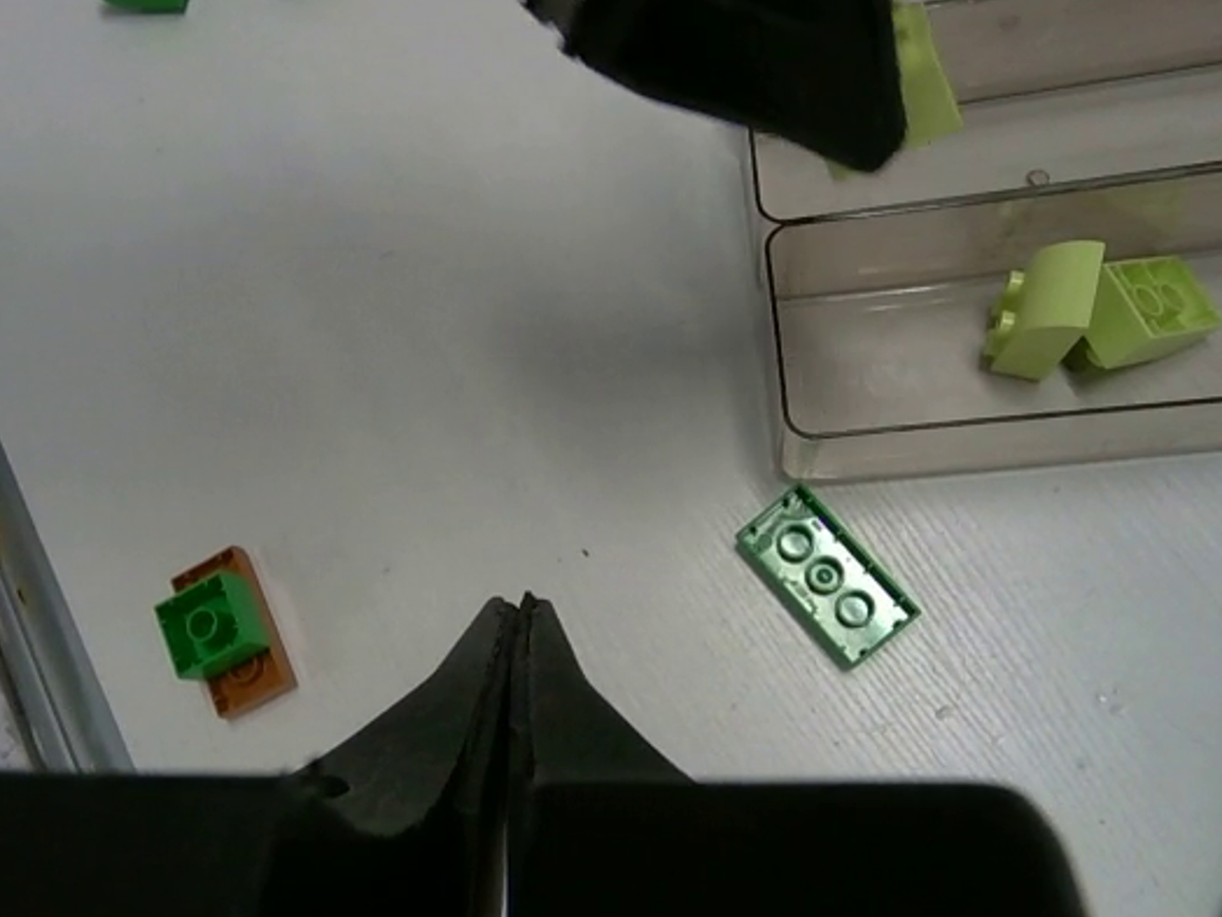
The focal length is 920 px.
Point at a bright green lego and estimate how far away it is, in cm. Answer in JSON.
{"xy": [1041, 313], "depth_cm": 30.7}
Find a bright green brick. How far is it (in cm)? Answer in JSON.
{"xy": [1155, 309], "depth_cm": 31.7}
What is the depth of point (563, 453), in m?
0.375
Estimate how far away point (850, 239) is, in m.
0.324
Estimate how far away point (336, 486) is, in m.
0.391
